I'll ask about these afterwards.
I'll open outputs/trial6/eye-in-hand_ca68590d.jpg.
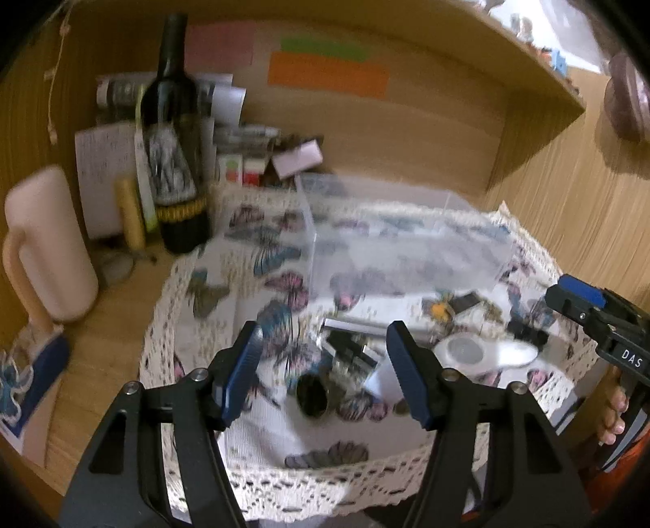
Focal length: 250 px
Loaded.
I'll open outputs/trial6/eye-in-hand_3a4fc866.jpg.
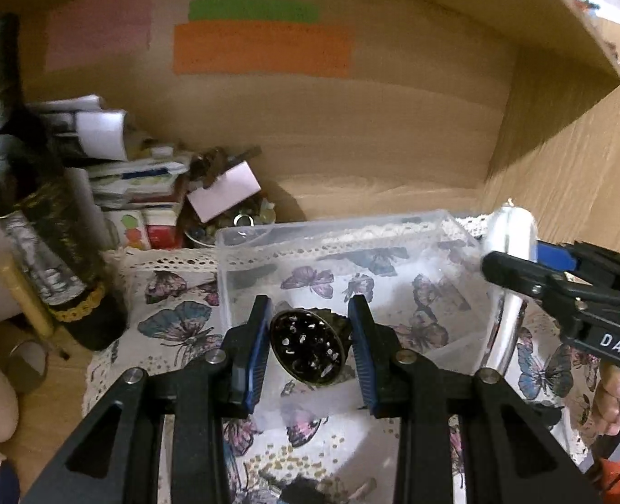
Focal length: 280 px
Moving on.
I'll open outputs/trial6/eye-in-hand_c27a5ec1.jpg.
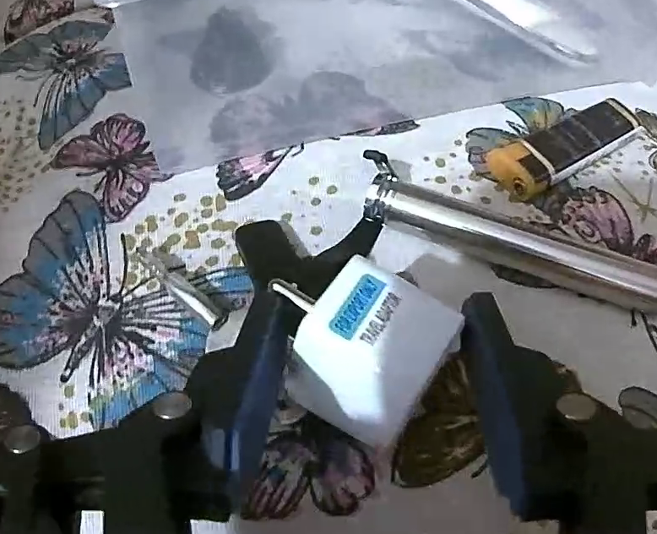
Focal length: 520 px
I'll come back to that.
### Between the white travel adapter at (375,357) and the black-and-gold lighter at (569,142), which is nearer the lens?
The white travel adapter

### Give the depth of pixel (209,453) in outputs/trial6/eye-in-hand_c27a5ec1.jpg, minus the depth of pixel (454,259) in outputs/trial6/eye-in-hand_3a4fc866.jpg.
-21.8 cm

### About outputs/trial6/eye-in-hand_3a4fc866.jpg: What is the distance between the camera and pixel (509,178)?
39.5 cm

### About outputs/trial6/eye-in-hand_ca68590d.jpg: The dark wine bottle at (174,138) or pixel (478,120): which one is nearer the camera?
The dark wine bottle at (174,138)

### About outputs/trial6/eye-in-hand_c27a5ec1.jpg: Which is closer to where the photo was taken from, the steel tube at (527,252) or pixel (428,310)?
Pixel (428,310)

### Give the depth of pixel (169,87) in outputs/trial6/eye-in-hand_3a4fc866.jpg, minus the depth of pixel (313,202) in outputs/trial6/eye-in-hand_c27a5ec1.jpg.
7.0 cm

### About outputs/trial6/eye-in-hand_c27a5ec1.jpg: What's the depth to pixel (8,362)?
13.5 cm

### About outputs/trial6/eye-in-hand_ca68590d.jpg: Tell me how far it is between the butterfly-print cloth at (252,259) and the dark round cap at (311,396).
16.7 cm

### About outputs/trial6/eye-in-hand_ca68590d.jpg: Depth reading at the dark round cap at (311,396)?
15.2 cm

